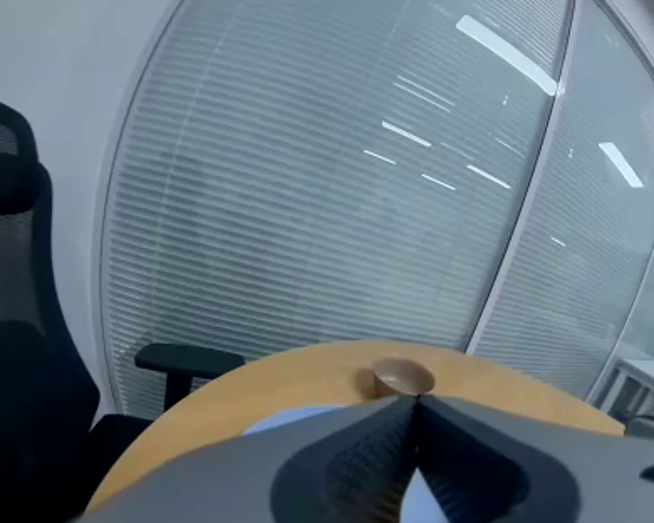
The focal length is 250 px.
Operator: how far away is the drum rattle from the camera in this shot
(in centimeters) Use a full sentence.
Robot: I can't answer that: there isn't a drum rattle in the photo.
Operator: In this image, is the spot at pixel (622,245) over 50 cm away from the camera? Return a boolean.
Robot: true
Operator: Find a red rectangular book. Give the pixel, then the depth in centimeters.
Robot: I can't answer that: there isn't a red rectangular book in the photo.
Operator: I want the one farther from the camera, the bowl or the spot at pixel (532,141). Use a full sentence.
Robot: For the bowl versus the spot at pixel (532,141), the deeper object is the spot at pixel (532,141).
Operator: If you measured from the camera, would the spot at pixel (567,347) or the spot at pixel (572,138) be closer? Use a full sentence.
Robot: Between the spot at pixel (567,347) and the spot at pixel (572,138), the one that comes first in depth is the spot at pixel (572,138).
